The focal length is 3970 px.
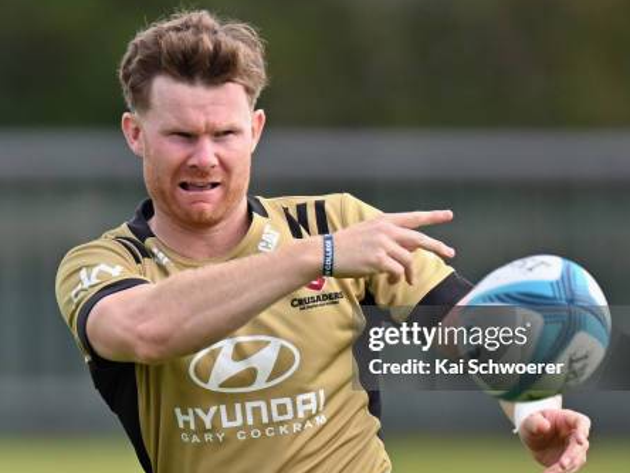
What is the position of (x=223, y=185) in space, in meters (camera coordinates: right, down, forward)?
(-0.30, -0.17, 13.22)

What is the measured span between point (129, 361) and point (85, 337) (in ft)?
0.56

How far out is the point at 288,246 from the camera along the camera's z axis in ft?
39.4

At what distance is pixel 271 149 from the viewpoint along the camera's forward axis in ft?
106

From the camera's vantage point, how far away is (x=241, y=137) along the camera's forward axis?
1323 cm

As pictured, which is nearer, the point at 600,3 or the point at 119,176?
the point at 119,176

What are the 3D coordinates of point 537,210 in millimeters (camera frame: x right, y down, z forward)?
(1783, -205, 31927)

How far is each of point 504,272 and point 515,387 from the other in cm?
38

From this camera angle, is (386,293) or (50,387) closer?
(386,293)

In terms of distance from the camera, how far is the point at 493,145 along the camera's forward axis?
106ft

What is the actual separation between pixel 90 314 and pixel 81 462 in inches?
695

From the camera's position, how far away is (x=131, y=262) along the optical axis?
13.4 metres

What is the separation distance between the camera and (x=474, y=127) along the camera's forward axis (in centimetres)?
4806

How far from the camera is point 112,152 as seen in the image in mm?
32612

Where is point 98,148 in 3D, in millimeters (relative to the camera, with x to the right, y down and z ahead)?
(-1787, -726, 32799)

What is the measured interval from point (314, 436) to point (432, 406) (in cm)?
1819

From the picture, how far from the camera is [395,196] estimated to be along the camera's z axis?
3210cm

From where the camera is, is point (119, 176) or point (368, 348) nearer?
point (368, 348)

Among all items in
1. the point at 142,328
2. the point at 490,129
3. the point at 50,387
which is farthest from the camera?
the point at 490,129

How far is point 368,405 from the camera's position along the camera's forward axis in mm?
13680

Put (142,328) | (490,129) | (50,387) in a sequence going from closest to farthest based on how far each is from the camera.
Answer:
(142,328), (50,387), (490,129)

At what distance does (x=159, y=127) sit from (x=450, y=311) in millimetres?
1193

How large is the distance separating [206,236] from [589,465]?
648 inches
